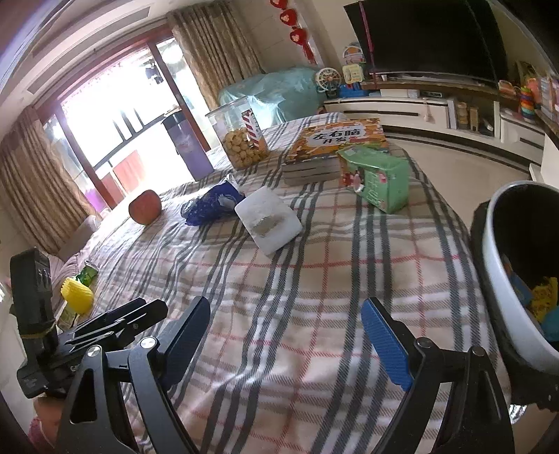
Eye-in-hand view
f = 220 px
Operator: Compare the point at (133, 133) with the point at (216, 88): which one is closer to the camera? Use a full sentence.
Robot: Comparing how far the point at (133, 133) and the point at (216, 88) are from the camera, the nearer is the point at (216, 88).
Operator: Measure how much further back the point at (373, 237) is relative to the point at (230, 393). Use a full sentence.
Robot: Taking the point at (230, 393) as the reference, the point at (373, 237) is farther away by 5.2 cm.
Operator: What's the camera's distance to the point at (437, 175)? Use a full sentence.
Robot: The estimated depth of the point at (437, 175) from the camera is 95.5 cm.
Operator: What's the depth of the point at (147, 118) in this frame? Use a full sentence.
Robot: From where the picture was taken, the point at (147, 118) is about 250.2 cm away.
